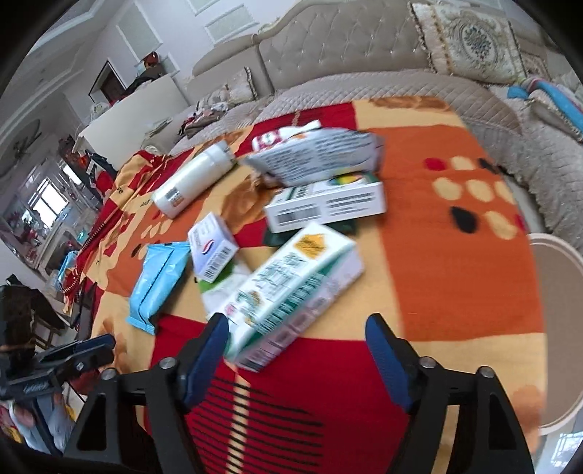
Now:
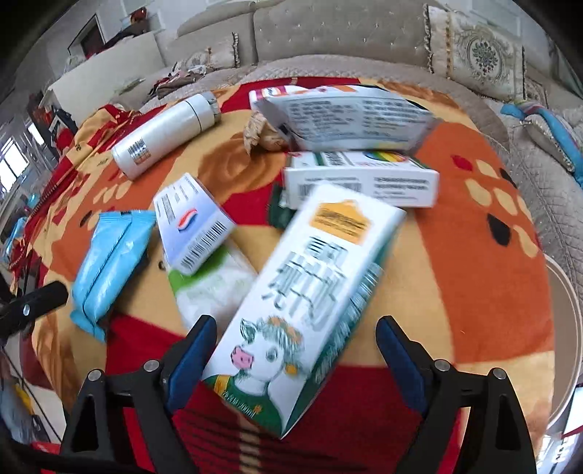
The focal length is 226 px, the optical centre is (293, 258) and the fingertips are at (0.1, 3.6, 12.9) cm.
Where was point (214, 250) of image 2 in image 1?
[225, 264]
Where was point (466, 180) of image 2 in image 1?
[436, 179]
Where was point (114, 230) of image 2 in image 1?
[160, 257]
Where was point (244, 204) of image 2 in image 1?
[252, 231]
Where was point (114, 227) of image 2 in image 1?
[160, 255]
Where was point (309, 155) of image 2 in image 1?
[288, 190]
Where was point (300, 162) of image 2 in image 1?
[277, 199]
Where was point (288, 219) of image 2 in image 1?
[278, 239]
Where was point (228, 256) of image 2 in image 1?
[235, 267]
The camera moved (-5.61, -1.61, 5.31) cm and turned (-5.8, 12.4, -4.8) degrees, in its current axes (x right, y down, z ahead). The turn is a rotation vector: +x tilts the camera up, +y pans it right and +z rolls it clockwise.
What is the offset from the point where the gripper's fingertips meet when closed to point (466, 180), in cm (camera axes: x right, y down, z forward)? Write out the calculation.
In image 1: (436, 179)
Lens distortion: too large to triangulate
Depth ≈ 16.5 cm
Right of the camera ≈ 17.2 cm
Down from the camera ≈ -7.8 cm
Offset = (right, down, depth) - fingertips = (17.2, -7.8, 16.5) - (0.1, 3.6, 12.9) = (17.1, -11.4, 3.6) cm
Is that point where the fingertips would close? no
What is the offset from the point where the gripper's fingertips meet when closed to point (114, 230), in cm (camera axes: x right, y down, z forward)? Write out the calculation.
In image 1: (160, 257)
Lens distortion: too large to triangulate
Depth ≈ 15.3 cm
Right of the camera ≈ -16.0 cm
Down from the camera ≈ -2.5 cm
Offset = (right, down, depth) - fingertips = (-16.0, -2.5, 15.3) - (0.1, 3.6, 12.9) = (-16.1, -6.1, 2.4) cm
Is that point where the fingertips would close? no
